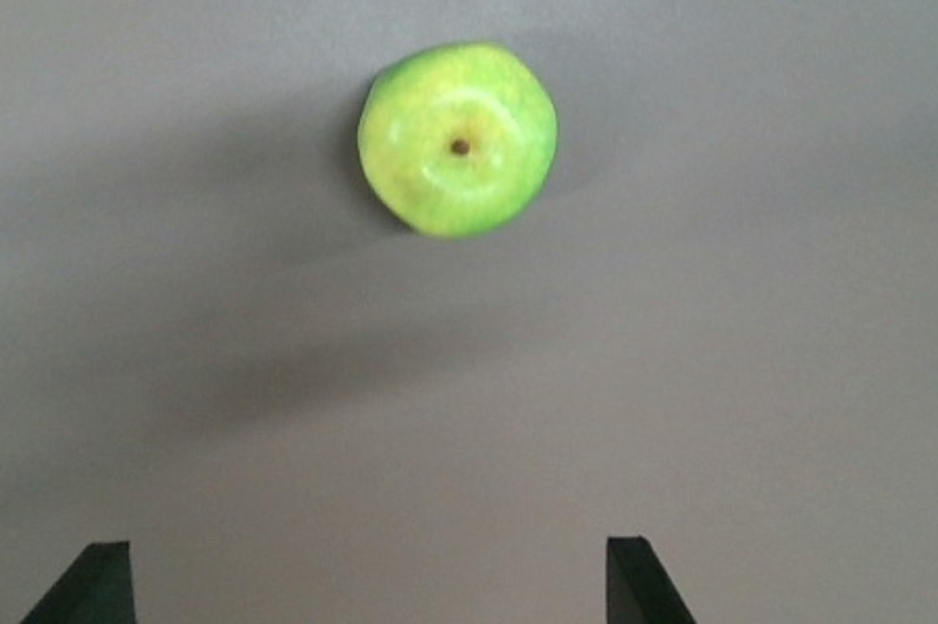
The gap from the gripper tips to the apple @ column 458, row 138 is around 0.187 m.
